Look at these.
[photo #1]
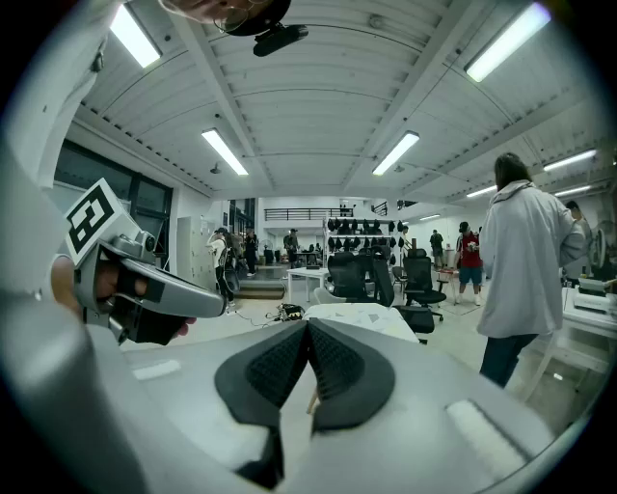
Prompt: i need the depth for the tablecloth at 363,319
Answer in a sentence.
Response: The distance between the lens and the tablecloth at 363,319 is 80 cm.

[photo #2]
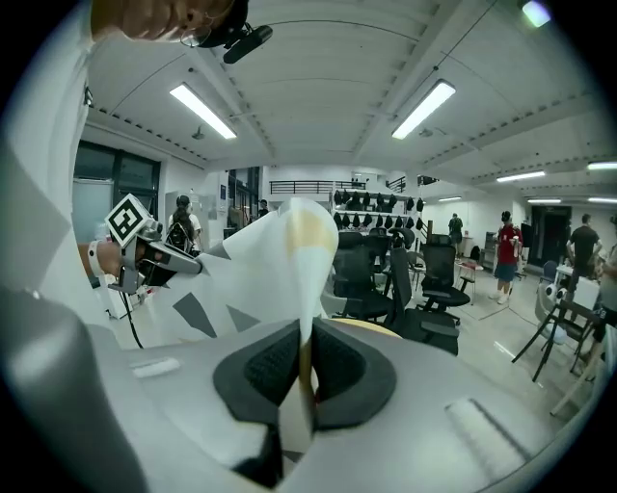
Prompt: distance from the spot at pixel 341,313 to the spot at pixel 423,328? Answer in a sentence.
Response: The straight-line distance between the spot at pixel 341,313 and the spot at pixel 423,328 is 59 cm.

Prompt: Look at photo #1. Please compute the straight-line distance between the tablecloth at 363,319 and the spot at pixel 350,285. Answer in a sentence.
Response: A string stretched from the tablecloth at 363,319 to the spot at pixel 350,285 would measure 129 cm.

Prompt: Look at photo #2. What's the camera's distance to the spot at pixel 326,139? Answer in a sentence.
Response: The spot at pixel 326,139 has a depth from the camera of 256 cm.

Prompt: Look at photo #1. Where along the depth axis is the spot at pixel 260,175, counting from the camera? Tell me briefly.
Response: The depth of the spot at pixel 260,175 is 319 cm.

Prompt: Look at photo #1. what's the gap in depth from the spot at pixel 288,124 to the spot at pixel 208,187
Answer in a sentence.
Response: Compared with the spot at pixel 288,124, the spot at pixel 208,187 is farther from the lens by 177 cm.

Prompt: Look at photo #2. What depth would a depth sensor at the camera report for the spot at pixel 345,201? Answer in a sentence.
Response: In camera coordinates, the spot at pixel 345,201 has a depth of 268 cm.

